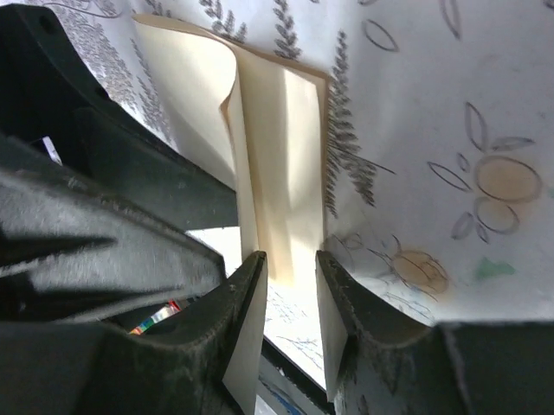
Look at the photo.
depth diff pixel 96,102 - pixel 309,191: 0.9 inches.
distance from pixel 52,218 to pixel 323,271: 3.3 inches.
depth reading for pixel 323,271: 4.7 inches.
depth to pixel 164,227: 4.7 inches.
camera-to-pixel 199,22 distance: 5.0 inches.
viewer distance to pixel 309,177: 5.0 inches.
